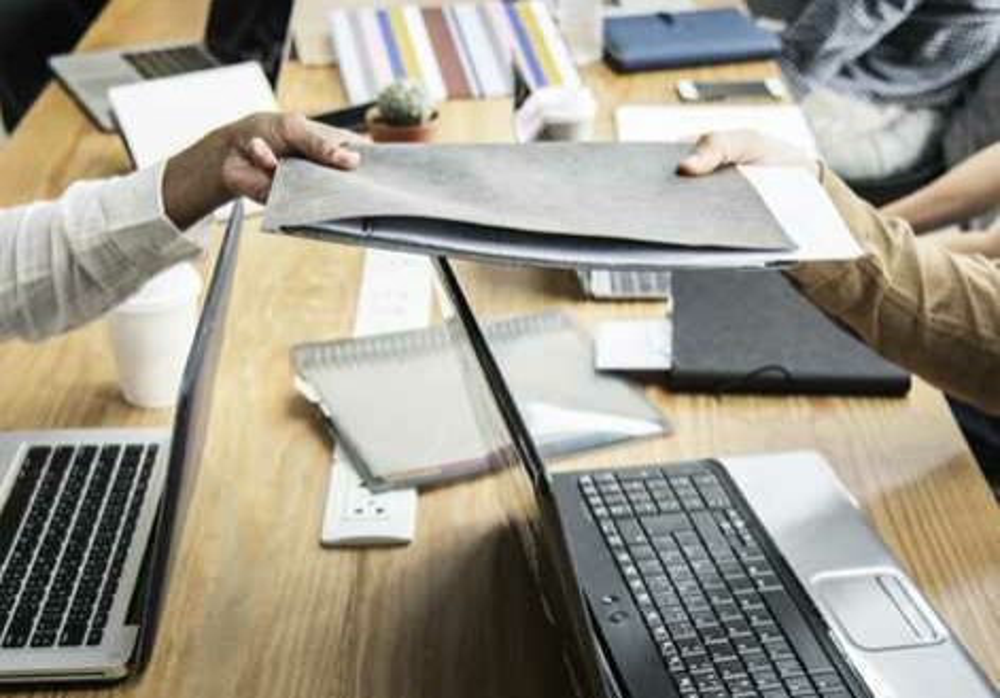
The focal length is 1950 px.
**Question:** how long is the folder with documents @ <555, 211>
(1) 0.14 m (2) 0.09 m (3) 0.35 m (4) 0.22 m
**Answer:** 3

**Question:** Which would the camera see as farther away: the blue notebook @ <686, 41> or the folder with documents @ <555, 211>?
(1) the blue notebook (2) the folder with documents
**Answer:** 1

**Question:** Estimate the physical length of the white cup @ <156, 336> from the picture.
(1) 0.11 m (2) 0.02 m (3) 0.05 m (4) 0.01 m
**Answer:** 1

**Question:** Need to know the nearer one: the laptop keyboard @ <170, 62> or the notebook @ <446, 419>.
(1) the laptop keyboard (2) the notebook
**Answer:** 2

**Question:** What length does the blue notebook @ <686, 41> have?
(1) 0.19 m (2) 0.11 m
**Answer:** 1

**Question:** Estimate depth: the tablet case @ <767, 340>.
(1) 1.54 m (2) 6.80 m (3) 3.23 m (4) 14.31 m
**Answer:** 1

